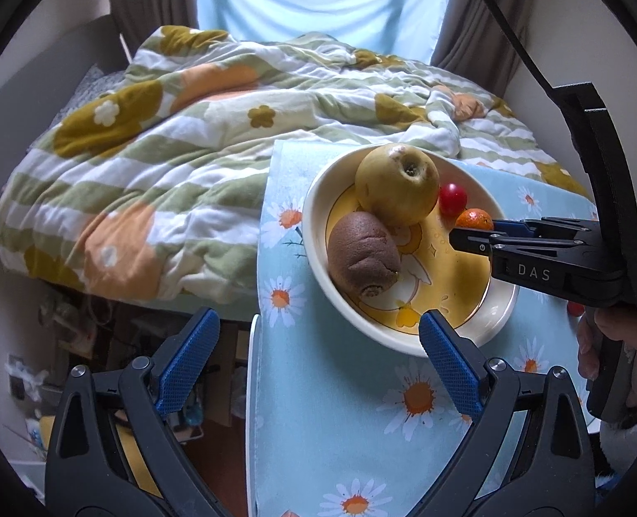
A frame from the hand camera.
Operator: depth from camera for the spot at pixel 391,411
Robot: Around 0.157 metres.
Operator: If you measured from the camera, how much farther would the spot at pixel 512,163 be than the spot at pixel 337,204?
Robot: I'd say 0.334 metres.
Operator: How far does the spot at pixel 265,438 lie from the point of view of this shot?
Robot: 0.141 metres.
